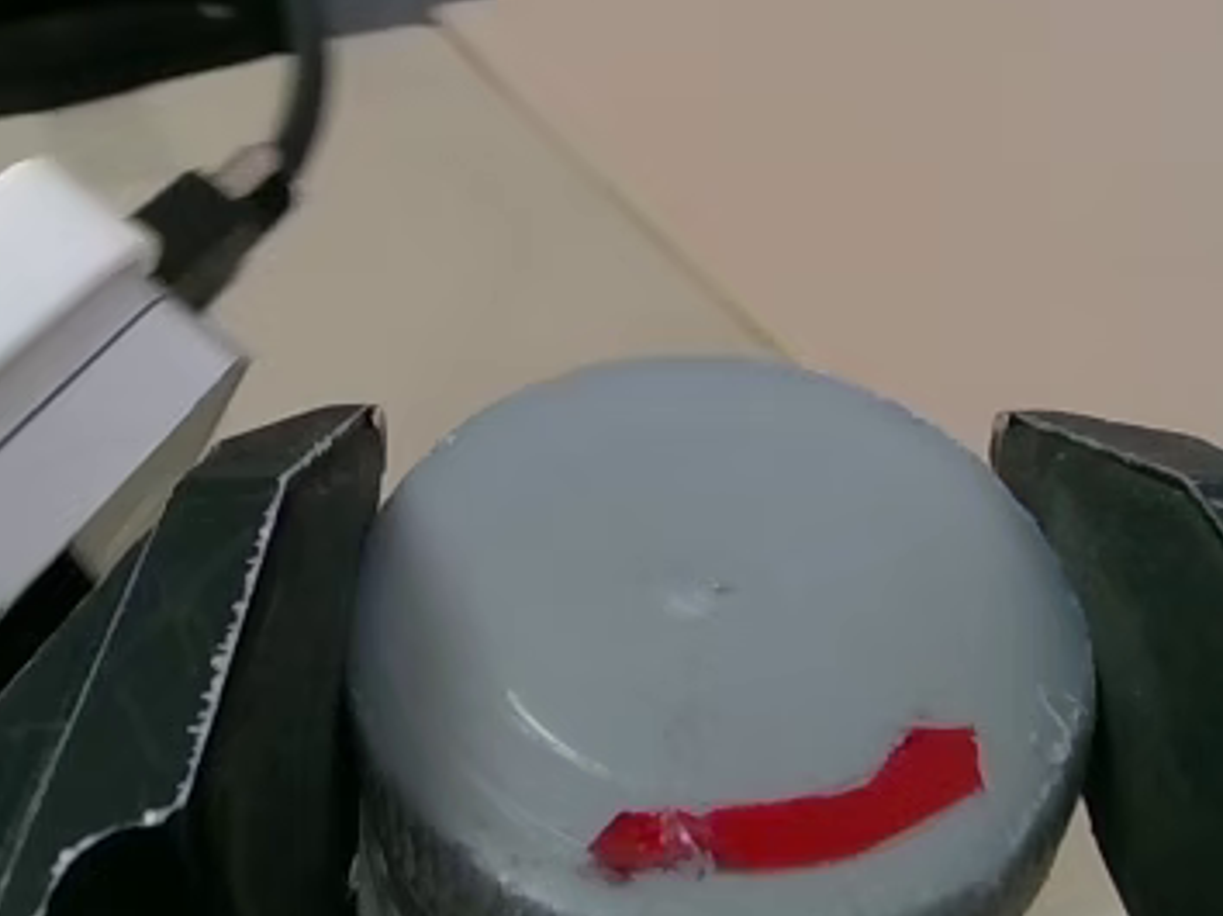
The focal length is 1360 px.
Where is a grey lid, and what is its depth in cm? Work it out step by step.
Pixel: (696, 578)
Opposite edges: (353, 684), (1088, 709)
Span in the image = sqrt((1088 - 353)^2 + (709 - 684)^2) = 735 px
Actual span: about 4.2 cm
Distance from the camera = focal length * actual span / span in the image = 1360 * 4.2 / 735 = 7.8 cm
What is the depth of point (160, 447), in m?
0.119
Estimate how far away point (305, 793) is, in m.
0.071
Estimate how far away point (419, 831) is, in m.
0.073
